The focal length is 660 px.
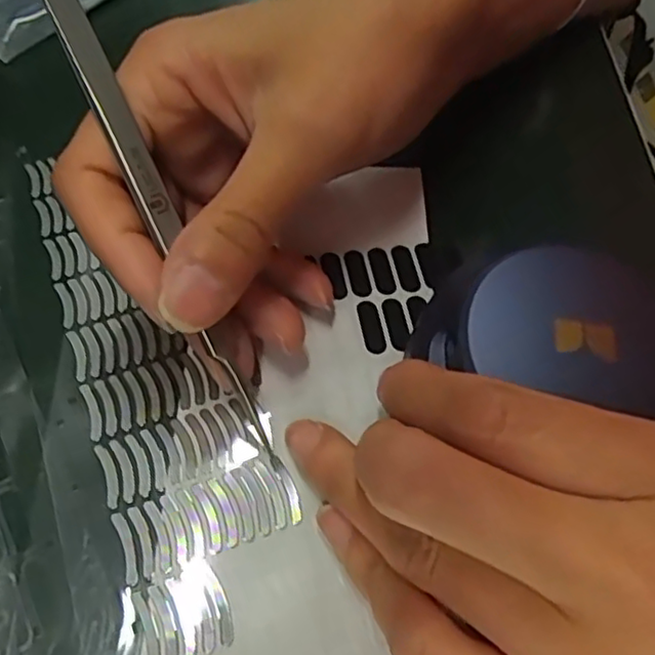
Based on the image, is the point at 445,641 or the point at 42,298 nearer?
the point at 445,641

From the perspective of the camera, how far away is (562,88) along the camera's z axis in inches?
12.71

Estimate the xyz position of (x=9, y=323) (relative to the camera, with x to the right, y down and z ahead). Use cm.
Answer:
(-10.4, -0.1, 20.9)

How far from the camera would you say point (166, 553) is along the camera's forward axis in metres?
0.169

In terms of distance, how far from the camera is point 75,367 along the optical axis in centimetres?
20.0

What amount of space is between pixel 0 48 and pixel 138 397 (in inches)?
7.46

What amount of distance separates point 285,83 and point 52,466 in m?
0.124

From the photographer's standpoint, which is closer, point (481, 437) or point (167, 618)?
point (481, 437)

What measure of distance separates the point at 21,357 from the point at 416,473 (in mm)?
136

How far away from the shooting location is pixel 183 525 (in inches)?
6.82

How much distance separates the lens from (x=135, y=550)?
16.8 cm

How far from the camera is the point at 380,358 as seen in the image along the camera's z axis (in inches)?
8.21

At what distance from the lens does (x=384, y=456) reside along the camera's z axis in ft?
0.445

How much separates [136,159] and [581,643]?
0.147m

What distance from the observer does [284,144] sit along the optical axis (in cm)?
17.2

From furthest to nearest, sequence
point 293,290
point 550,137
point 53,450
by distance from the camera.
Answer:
point 550,137 → point 293,290 → point 53,450

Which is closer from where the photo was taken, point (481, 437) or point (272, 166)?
point (481, 437)

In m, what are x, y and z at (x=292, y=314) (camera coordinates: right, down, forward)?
(-0.010, -0.004, 0.191)

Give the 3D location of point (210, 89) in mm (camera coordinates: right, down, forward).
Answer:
(-32, -64, 179)

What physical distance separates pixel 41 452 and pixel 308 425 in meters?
0.077

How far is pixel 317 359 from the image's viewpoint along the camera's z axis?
20.7 centimetres

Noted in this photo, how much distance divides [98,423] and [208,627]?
66mm

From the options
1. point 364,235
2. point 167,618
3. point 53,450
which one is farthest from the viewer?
point 364,235
